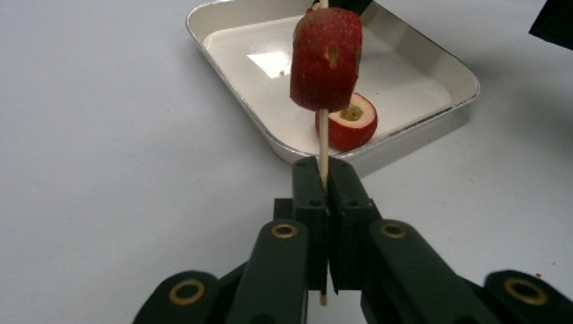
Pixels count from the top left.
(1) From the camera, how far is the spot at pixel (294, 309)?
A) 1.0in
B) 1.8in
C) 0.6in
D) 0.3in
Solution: B)
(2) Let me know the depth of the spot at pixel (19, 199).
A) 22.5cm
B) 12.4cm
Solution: B)
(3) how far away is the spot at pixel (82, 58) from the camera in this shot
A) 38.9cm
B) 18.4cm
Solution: B)
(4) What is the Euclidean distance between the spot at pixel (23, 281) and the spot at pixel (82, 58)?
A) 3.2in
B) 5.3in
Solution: B)
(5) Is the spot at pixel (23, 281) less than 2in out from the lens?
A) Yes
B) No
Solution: B)
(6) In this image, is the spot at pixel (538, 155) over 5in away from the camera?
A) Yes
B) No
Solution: A)
